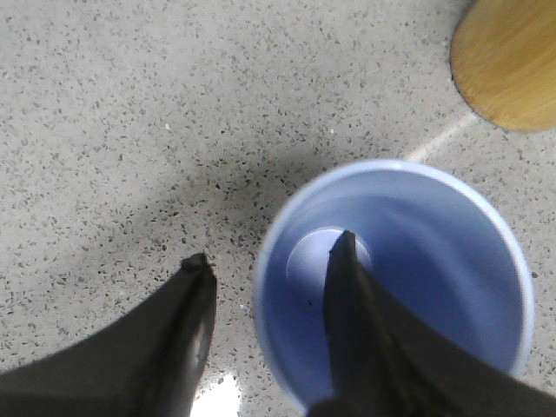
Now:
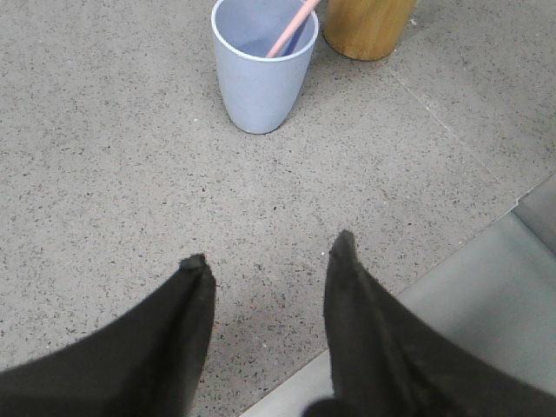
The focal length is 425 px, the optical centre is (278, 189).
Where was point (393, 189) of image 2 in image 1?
out of view
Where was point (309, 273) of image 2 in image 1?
out of view
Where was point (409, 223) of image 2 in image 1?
out of view
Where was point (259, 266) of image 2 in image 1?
out of view
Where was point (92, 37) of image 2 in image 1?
[17, 124]
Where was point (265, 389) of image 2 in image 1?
out of view
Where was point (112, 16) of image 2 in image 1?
[48, 67]
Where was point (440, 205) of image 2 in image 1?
out of view
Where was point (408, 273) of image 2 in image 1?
out of view
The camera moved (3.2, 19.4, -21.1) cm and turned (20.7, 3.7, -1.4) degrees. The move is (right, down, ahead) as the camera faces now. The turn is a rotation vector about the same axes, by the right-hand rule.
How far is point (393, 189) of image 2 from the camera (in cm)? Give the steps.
Same point in image 1: out of view, so can't triangulate
Estimated depth: about 37.7 cm
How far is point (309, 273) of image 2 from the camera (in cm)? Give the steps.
Same point in image 1: out of view, so can't triangulate
Estimated depth: about 33.3 cm
